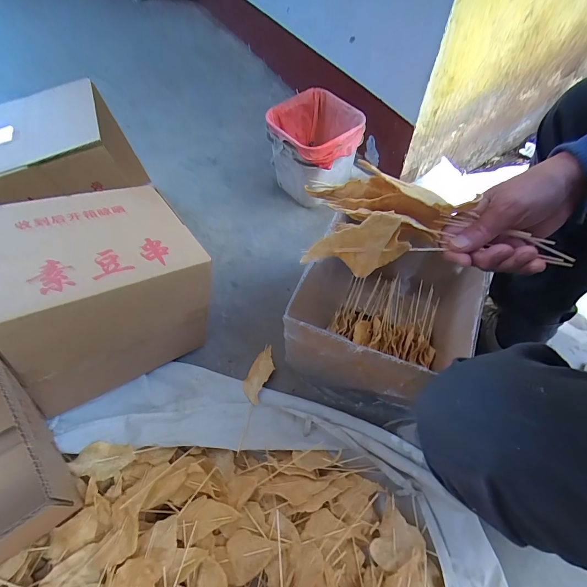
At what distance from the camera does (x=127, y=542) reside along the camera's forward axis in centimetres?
43.2

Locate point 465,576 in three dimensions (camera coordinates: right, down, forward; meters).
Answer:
(0.255, 0.421, 0.460)

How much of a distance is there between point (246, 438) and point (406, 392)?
0.29 m

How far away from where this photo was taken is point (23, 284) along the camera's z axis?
39.5cm

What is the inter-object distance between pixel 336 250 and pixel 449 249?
118 millimetres

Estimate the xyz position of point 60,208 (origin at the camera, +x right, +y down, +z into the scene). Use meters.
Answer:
(-0.377, -0.138, 0.502)

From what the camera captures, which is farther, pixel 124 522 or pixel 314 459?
pixel 314 459

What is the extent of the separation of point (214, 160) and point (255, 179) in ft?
0.53

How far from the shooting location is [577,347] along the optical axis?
2.163ft

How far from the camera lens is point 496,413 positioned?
0.18 meters

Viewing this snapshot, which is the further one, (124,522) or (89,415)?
(89,415)

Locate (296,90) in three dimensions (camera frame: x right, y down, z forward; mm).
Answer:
(12, -773, 1178)

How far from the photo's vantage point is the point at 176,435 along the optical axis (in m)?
0.53

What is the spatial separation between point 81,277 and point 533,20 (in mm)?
1008

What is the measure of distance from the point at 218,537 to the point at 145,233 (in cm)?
49.5

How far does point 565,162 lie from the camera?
28.7cm

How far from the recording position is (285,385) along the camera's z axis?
0.64m

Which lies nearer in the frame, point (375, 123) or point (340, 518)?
point (340, 518)

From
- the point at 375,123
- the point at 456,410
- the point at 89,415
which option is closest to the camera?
the point at 456,410

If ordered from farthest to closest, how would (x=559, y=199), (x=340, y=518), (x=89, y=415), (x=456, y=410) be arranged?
(x=89, y=415) → (x=340, y=518) → (x=559, y=199) → (x=456, y=410)

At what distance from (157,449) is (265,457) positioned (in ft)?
0.61

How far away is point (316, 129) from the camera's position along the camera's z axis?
869 mm

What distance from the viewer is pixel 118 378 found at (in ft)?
1.89
